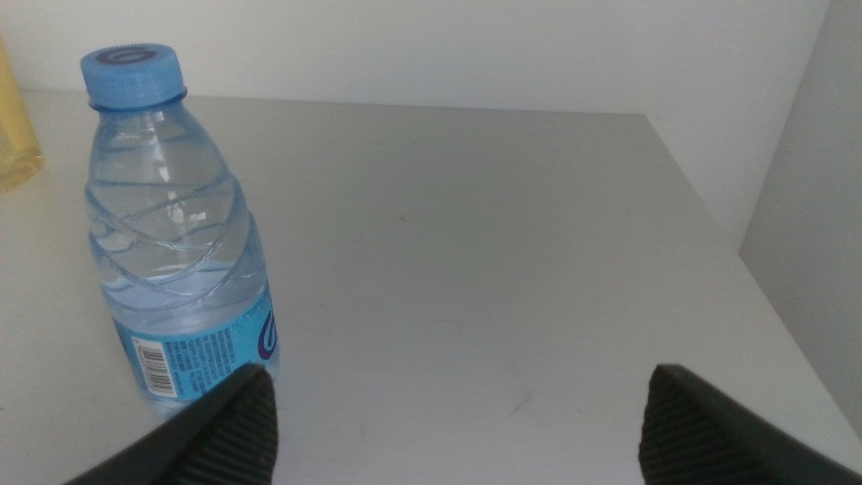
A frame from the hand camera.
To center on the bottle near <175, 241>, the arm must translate left.
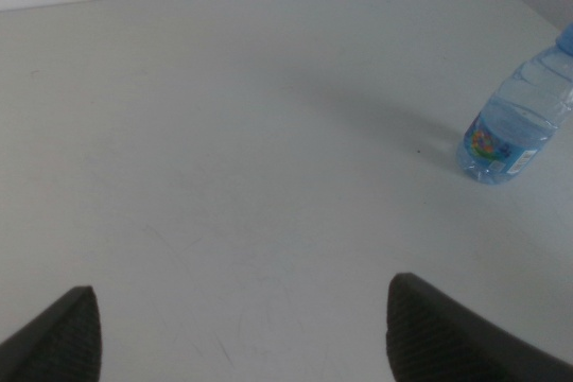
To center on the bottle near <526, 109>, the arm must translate right.
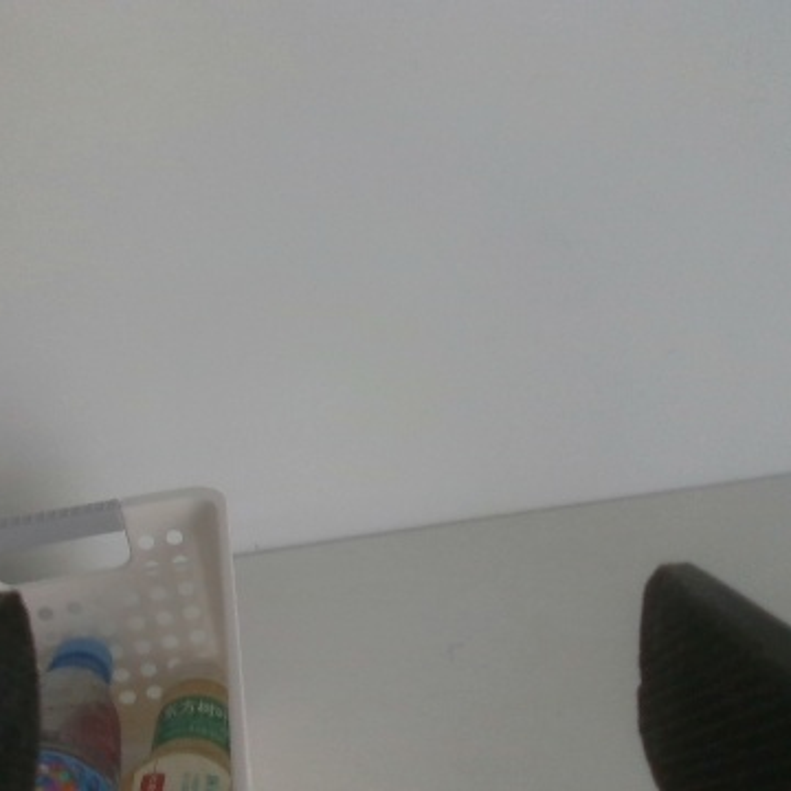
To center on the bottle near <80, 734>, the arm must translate left.
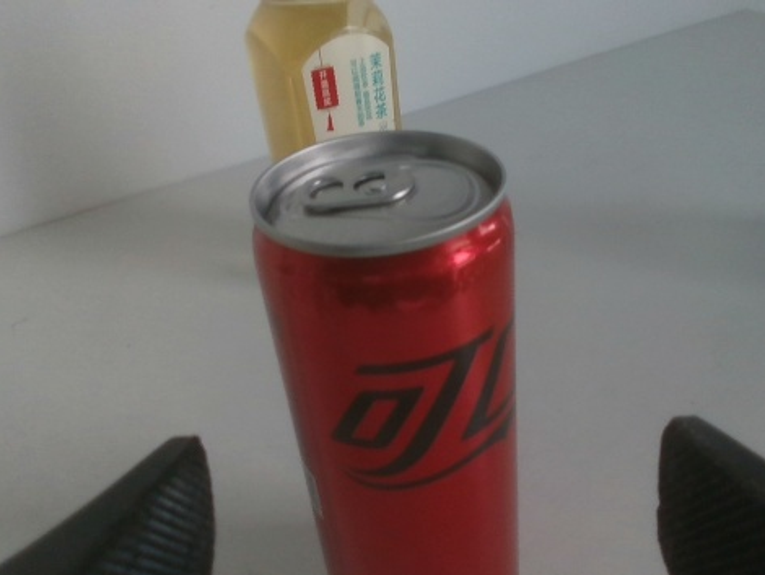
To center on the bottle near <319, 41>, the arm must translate left.
